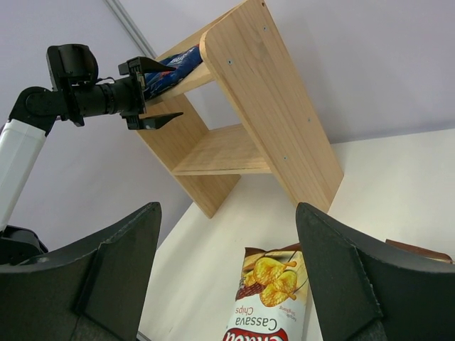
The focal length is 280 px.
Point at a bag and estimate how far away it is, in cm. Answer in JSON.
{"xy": [271, 298], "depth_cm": 48.8}
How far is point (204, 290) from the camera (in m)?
0.698
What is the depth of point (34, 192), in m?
0.750
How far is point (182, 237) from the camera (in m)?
0.925
